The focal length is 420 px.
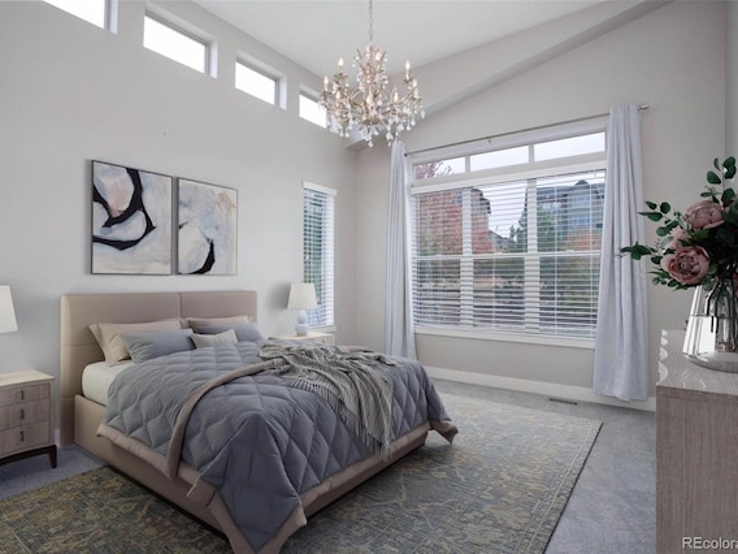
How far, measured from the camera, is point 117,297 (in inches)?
130

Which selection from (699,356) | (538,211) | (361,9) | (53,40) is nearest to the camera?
(699,356)

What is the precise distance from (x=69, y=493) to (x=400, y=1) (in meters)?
4.60

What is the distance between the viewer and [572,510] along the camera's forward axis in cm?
233

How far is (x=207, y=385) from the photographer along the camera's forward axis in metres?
2.16

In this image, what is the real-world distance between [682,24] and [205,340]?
16.8 ft

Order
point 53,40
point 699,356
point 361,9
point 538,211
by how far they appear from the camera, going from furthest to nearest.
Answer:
1. point 538,211
2. point 361,9
3. point 53,40
4. point 699,356

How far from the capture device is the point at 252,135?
4.57 meters

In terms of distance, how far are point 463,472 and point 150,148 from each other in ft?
11.9

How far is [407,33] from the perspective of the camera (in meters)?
4.47

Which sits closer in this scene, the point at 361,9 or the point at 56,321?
the point at 56,321

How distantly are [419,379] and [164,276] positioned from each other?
8.08 ft

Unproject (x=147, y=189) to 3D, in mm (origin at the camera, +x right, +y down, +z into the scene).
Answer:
(-1954, -771, 3589)

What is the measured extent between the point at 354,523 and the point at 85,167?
10.5ft

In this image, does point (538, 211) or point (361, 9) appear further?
point (538, 211)

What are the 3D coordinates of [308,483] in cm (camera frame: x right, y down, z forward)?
(-29, 97, 196)

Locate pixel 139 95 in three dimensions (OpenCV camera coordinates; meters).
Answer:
(-2.00, -1.57, 3.54)

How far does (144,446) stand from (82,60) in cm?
295

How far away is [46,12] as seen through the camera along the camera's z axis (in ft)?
9.71

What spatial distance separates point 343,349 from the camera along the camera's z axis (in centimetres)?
321

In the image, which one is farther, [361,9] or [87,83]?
[361,9]

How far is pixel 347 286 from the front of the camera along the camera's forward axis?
5.92 meters

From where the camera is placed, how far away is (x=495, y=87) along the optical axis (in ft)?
16.2
